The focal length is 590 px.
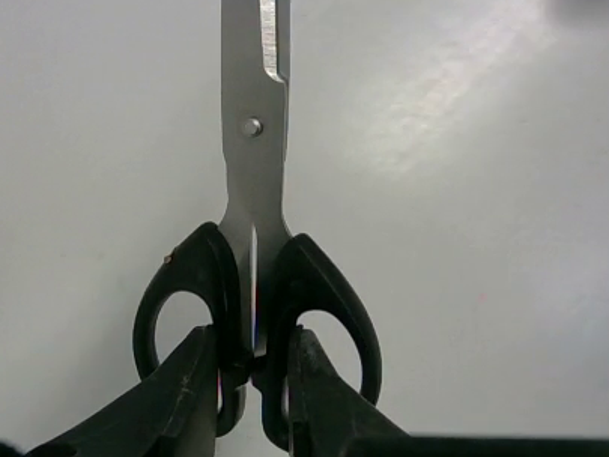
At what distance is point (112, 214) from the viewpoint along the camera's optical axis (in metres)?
0.332

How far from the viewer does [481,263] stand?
0.330 m

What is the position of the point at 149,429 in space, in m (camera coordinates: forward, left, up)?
(0.081, 0.022, -0.029)

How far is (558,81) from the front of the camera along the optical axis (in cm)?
32.1

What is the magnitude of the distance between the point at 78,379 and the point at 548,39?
324 mm

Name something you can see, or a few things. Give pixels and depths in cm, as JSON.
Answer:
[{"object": "black-handled scissors", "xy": [256, 209], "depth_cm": 13.0}]

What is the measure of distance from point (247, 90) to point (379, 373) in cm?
7.4

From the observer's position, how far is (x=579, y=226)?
32.7 cm

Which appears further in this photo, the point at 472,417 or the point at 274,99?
the point at 472,417

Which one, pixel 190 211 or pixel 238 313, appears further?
pixel 190 211

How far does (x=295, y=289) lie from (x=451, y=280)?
0.215m

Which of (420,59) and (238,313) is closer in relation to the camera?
(238,313)

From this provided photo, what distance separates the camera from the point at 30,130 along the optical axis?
0.329m

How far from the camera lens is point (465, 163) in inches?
12.82

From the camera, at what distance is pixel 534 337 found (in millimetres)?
333

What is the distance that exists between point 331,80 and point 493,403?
204mm

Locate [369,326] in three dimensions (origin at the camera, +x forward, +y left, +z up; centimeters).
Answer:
(13.7, -1.5, -2.3)

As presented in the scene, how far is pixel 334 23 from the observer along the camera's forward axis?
321mm
